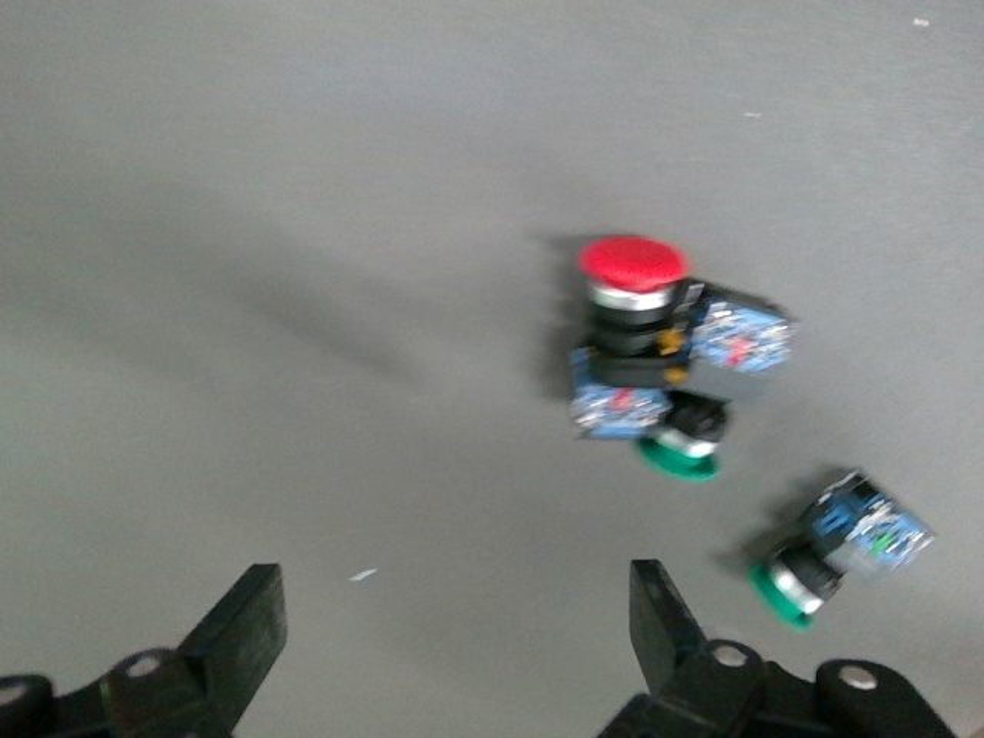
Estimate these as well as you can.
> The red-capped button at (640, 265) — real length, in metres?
0.039
